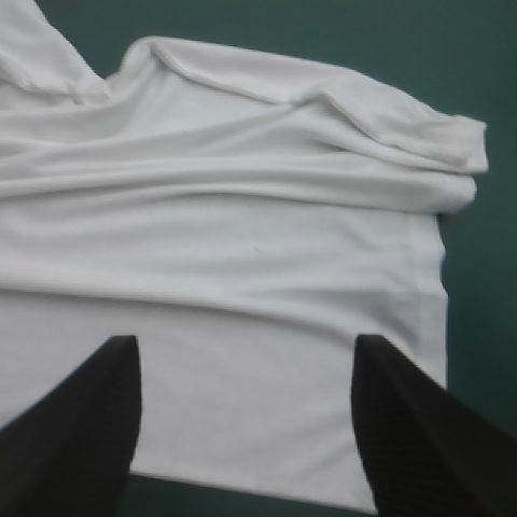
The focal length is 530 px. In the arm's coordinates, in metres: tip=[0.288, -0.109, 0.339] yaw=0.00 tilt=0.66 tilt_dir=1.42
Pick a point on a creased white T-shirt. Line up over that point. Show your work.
Creased white T-shirt: at (226, 205)
Where the gripper would land: (206, 386)
Gap right in the picture: about 0.015 m
Gap up in the picture: about 0.130 m
Picture right, in the arm's axes = (cos(yaw), sin(yaw)) = (cos(0.00), sin(0.00)) = (1.000, 0.000)
Picture up, in the arm's axes = (-sin(yaw), cos(yaw)) = (0.000, 1.000)
Move = gap right * picture right + gap up * picture up = 0.015 * (1.000, 0.000) + 0.130 * (0.000, 1.000) = (0.015, 0.130) m
New position = tip + move = (0.288, -0.109) + (0.015, 0.130) = (0.303, 0.021) m
Distance to move = sqrt(0.015^2 + 0.130^2) = 0.131 m
Lined up before moving (within 0.02 m)? 0.131 >= 0.02, so no
